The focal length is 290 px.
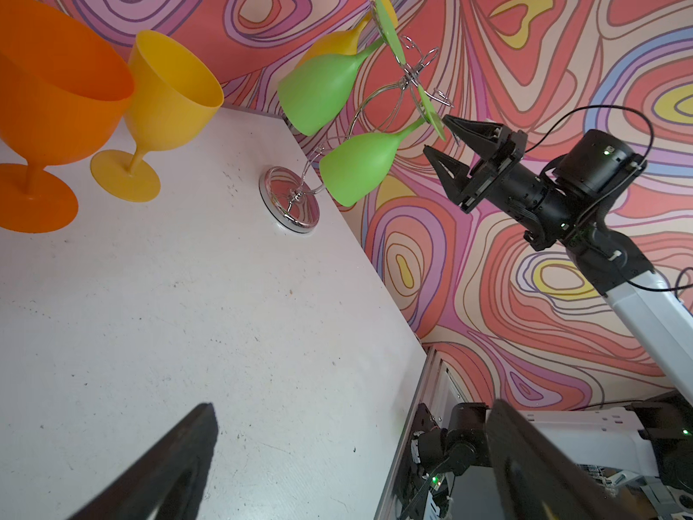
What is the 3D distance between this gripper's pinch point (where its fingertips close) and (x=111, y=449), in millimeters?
280

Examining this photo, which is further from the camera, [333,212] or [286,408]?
[333,212]

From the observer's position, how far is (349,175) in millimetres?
424

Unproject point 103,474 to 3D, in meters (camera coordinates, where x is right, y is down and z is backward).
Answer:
(-0.203, 0.167, -0.246)

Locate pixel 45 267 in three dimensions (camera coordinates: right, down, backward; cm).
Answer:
(-28.7, 0.7, -27.8)

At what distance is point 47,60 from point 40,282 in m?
0.179

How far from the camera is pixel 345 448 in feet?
1.448

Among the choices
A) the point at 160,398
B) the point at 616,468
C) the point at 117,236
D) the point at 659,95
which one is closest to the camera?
the point at 160,398

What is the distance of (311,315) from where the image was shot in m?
0.518

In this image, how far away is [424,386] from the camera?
26.87 inches

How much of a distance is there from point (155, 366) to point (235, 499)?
6.10 inches

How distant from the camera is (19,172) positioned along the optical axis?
0.962ft

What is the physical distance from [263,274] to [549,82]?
653mm

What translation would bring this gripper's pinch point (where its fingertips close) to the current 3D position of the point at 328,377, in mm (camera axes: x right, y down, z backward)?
(-28, 130, -386)

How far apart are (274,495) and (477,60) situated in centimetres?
79.8

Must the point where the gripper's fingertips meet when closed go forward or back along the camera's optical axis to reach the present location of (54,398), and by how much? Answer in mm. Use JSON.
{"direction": "forward", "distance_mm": 149}

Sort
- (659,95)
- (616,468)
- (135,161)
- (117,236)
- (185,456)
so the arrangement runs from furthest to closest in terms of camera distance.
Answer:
(659,95), (616,468), (135,161), (117,236), (185,456)

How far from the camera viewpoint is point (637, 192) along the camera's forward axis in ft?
1.825

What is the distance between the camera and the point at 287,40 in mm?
612

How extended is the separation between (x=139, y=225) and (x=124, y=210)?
0.076ft

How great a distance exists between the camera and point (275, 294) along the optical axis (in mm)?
477

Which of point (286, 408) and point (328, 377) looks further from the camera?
point (328, 377)

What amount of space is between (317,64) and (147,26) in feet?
0.873

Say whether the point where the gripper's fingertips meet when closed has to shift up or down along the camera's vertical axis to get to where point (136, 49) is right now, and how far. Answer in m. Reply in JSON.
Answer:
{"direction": "up", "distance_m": 0.229}

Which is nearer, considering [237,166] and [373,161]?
[373,161]

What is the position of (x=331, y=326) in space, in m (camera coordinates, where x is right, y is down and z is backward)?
(-0.028, 0.115, -0.542)

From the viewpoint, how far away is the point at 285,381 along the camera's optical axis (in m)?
0.416
